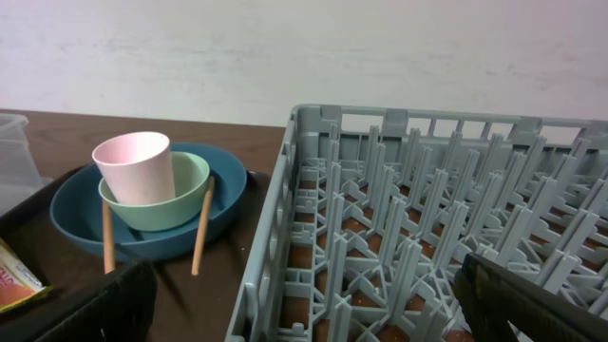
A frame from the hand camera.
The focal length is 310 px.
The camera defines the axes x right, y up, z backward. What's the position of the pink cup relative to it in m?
(-0.162, -0.017, -0.314)
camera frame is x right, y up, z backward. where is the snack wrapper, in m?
(-0.248, -0.105, -0.271)
